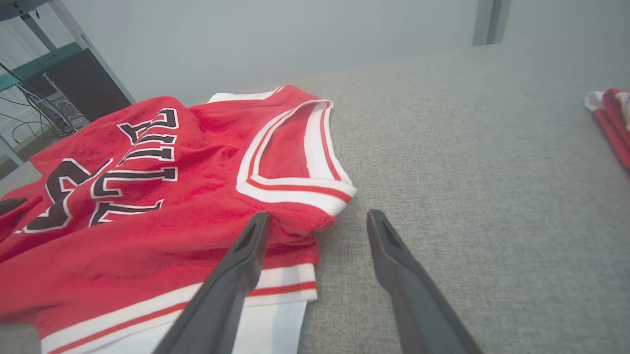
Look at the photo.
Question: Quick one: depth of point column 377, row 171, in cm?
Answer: 16 centimeters

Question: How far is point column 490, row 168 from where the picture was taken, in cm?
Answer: 14 centimeters

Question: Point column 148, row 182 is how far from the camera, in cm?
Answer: 19 centimeters

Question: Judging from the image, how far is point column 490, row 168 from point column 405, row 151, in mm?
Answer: 50 millimeters

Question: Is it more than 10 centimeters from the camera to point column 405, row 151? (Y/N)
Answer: Y

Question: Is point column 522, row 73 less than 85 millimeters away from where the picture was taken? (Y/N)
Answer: N

